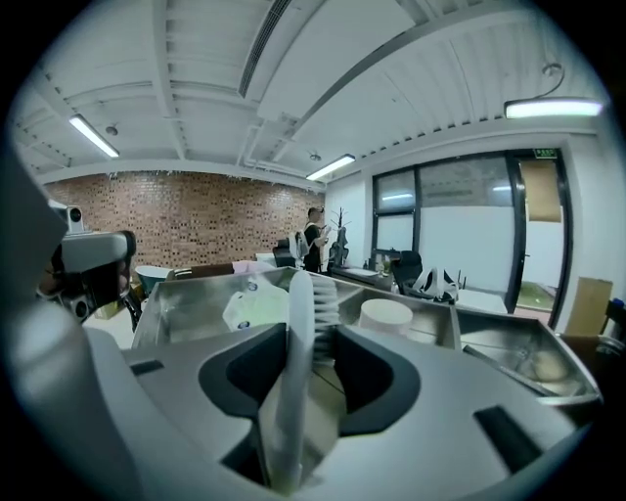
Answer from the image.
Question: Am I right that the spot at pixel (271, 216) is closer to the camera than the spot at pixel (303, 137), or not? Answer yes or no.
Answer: No.

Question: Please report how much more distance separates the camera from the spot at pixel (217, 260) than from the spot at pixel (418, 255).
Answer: Around 1.43 m.

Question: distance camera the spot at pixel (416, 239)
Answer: Around 2.35 m.

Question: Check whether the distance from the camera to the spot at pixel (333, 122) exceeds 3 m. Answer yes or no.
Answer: No.

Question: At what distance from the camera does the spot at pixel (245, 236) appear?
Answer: Around 3.25 m.

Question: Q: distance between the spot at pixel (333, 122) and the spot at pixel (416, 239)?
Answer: Around 2.39 m.

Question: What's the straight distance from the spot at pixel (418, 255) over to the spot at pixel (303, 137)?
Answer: Around 2.55 m.

